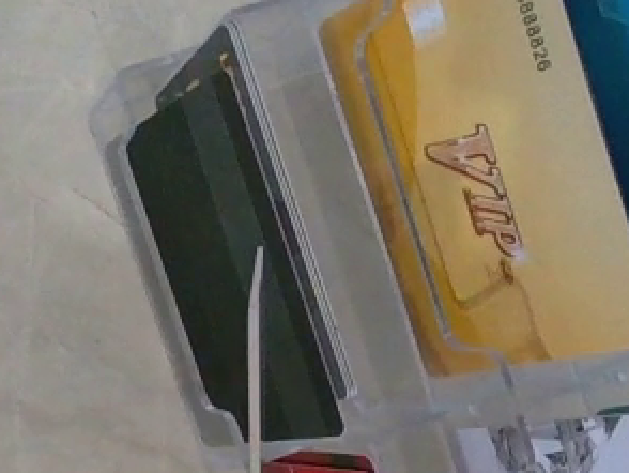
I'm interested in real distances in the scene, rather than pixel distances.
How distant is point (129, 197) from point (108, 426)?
2.45 inches

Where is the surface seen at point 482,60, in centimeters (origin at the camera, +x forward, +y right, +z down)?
(17.4, 3.3, -3.4)

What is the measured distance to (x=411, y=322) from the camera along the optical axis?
196 mm

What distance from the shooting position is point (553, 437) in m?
0.18

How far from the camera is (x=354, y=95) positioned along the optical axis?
195 mm

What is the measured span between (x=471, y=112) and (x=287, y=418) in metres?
0.08

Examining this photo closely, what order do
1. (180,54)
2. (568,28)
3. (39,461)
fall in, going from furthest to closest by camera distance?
(180,54), (39,461), (568,28)

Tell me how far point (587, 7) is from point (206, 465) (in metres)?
0.14

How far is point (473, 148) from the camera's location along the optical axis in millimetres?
179

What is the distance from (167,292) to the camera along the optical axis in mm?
228

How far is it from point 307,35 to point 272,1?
13 millimetres

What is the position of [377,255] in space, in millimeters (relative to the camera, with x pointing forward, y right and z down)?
(246, 18, 6)

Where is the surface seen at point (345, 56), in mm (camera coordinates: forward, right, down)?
(194, 6, -40)

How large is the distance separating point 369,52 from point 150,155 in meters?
0.06

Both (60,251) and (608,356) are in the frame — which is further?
(60,251)

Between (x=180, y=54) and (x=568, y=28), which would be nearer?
(x=568, y=28)

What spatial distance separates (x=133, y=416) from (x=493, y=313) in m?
0.10

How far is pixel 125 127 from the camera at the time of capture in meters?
0.23

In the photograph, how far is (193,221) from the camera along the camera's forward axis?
20.3 cm

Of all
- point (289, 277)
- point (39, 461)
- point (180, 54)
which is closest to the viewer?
point (289, 277)

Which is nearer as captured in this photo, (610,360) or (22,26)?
(610,360)

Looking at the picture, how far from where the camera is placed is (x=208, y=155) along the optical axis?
194 millimetres

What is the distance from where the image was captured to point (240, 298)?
19.8 cm
